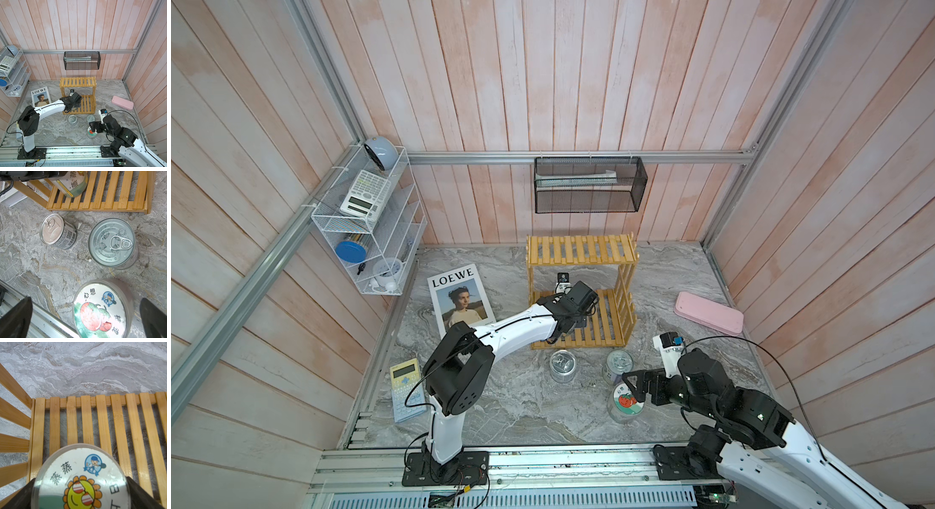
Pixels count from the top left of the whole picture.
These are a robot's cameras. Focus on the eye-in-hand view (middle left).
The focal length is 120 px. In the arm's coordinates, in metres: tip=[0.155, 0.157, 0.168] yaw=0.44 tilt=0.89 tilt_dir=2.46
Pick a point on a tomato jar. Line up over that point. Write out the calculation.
Tomato jar: pixel (99, 312)
Where the gripper would land: (111, 293)
Gap right in the picture ≈ -0.019 m
Gap up in the picture ≈ -0.023 m
Picture right, in the arm's axes = (cos(yaw), sin(yaw)) = (cos(0.44), sin(0.44)) = (0.905, 0.426)
Picture up, in the arm's axes = (-sin(yaw), cos(yaw)) = (-0.426, 0.905)
Move = gap right · picture right + gap up · picture up = -0.019 · (0.905, 0.426) + (-0.023) · (-0.426, 0.905) = (-0.007, -0.029) m
New position = tip + move = (0.155, 0.157) + (-0.007, -0.029) = (0.148, 0.128) m
Length of the move = √((-0.007)² + (-0.029)²) = 0.030 m
Lined up to begin with (within 0.02 m)? 0.030 ≥ 0.02, so no
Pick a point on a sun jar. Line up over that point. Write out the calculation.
Sun jar: pixel (72, 182)
Where the gripper would land: (111, 293)
Gap right in the picture ≈ -0.085 m
Gap up in the picture ≈ 0.221 m
Picture right, in the arm's axes = (cos(yaw), sin(yaw)) = (cos(0.44), sin(0.44)) = (0.905, 0.426)
Picture up, in the arm's axes = (-sin(yaw), cos(yaw)) = (-0.426, 0.905)
Move = gap right · picture right + gap up · picture up = -0.085 · (0.905, 0.426) + 0.221 · (-0.426, 0.905) = (-0.171, 0.164) m
New position = tip + move = (0.155, 0.157) + (-0.171, 0.164) = (-0.016, 0.321) m
Length of the move = √((-0.171)² + 0.164²) = 0.237 m
Lined up to begin with (within 0.02 m)? 0.237 ≥ 0.02, so no
